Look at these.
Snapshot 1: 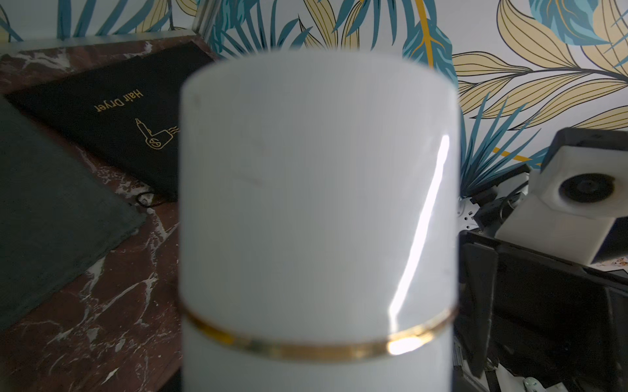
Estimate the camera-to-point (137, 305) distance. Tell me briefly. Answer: Point (137, 305) sits about 29.9 cm away.
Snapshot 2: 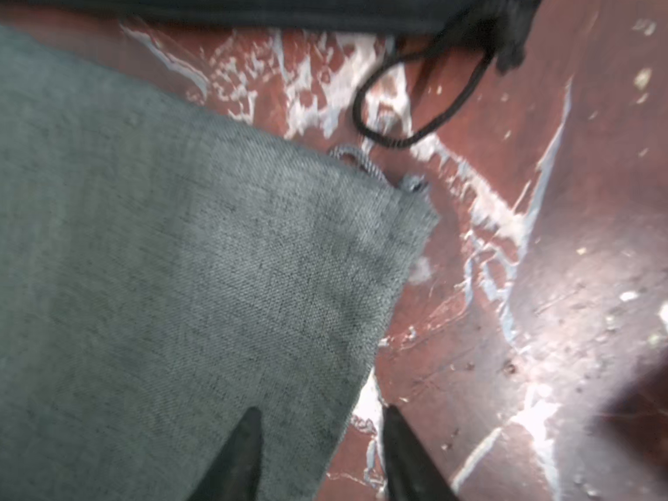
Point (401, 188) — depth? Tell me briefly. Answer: 11.4 cm.
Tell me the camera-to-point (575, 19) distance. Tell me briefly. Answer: Around 10.5 cm.
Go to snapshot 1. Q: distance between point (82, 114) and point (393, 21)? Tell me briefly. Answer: Around 66.5 cm.
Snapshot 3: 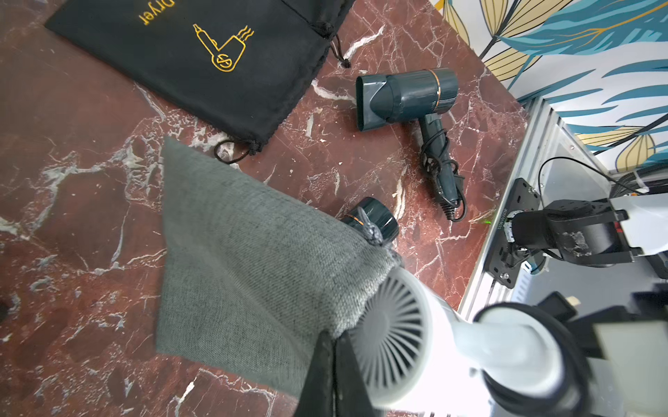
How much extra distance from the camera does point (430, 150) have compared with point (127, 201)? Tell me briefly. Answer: Around 11.3 cm, I think.
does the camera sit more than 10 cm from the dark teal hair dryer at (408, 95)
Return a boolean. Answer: true
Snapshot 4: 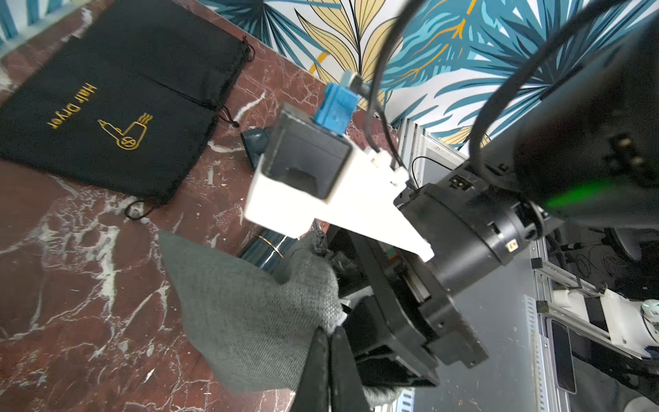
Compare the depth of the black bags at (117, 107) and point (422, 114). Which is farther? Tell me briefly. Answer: Point (422, 114) is further.
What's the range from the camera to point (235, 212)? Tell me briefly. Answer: Its depth is about 42.0 cm.
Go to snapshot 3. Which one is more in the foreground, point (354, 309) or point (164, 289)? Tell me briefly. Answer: Point (354, 309) is closer.
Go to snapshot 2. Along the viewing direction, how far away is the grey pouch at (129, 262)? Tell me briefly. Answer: It's 12.7 cm away.
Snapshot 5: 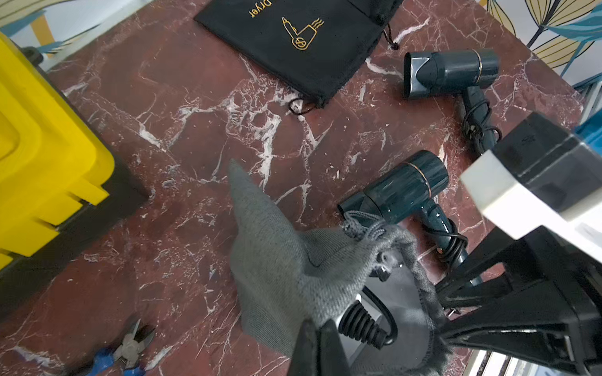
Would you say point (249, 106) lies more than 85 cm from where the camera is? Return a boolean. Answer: false
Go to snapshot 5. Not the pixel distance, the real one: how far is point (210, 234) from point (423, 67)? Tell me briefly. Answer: Estimated: 40.5 cm.
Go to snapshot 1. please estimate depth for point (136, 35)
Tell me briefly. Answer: Its depth is about 51.8 cm.
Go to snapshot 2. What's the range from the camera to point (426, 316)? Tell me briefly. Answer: Roughly 11.7 cm.
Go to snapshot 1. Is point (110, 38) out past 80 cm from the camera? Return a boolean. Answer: false
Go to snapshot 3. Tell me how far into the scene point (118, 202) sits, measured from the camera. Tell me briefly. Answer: Approximately 25.6 cm.
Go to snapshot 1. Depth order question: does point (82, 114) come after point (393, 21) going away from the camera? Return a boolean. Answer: false
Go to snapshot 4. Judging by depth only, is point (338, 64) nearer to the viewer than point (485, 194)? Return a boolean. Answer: false
